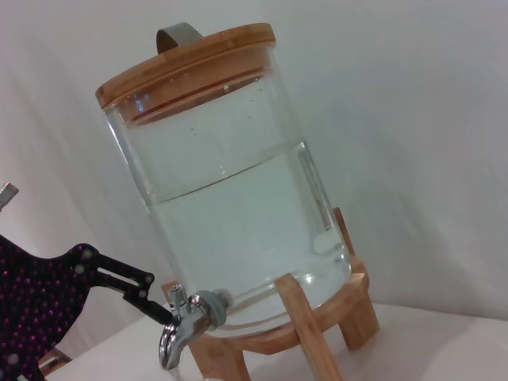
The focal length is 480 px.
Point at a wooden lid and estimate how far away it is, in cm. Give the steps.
Pixel: (164, 65)
Edge pixels: (96, 94), (271, 29)
Span in the image = √((271 − 96)² + (94 − 29)²) = 187 px
Real span ≈ 14.7 cm
Distance from the camera = focal length × real span ÷ span in the image = 480 × 14.7 ÷ 187 = 37.7 cm
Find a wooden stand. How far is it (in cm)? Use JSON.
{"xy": [350, 309], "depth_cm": 39.5}
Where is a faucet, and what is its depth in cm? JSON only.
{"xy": [198, 313], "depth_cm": 38.7}
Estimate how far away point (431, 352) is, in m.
0.474
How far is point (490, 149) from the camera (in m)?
0.422
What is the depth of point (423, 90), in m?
0.448
